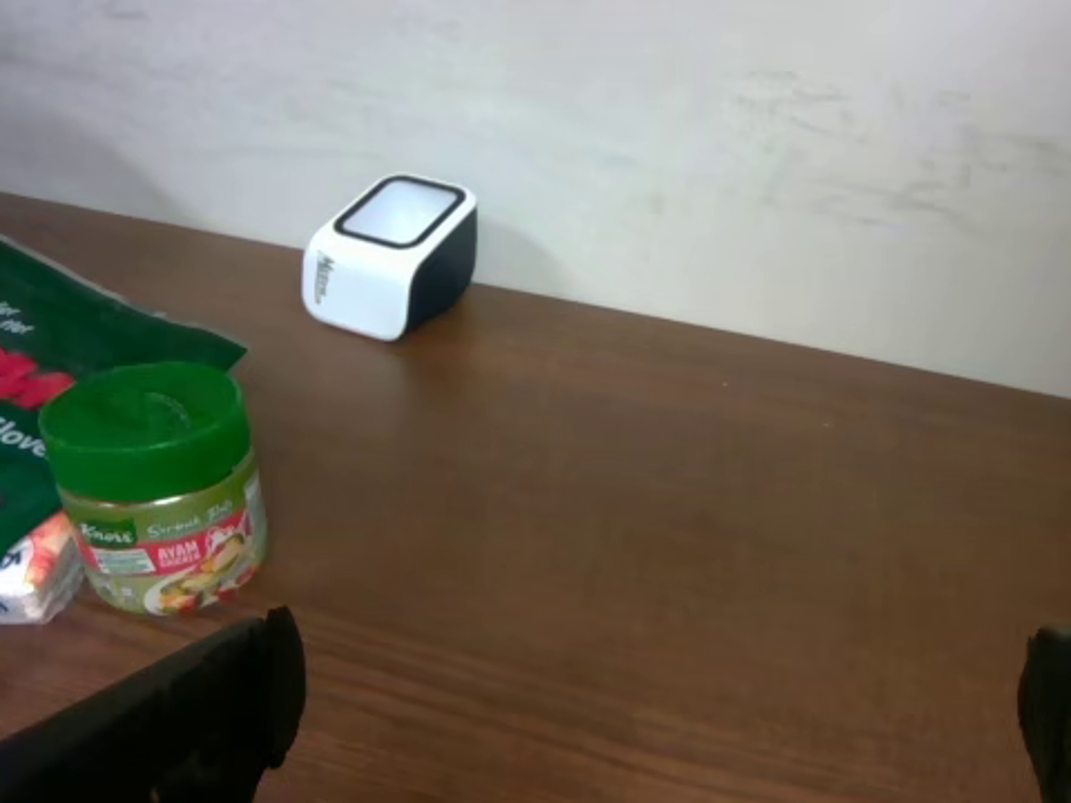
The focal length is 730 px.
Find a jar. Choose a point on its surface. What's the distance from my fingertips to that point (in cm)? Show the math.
Where the fingertips would meet: pixel (641, 664), depth ≈ 9.5 cm
Jar: pixel (146, 433), depth ≈ 26.3 cm
Ahead = object depth − fingertip depth = 26.3 − 9.5 = 16.8 cm
Right of the fingertips ≈ -18.2 cm
Down from the fingertips ≈ -2.2 cm
Total distance = √(ahead² + right² + down²) = √(16.8² + (-18.2)² + (-2.2)²) = 24.9 cm
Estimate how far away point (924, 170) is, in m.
0.549
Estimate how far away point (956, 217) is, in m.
0.561
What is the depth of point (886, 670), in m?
0.325
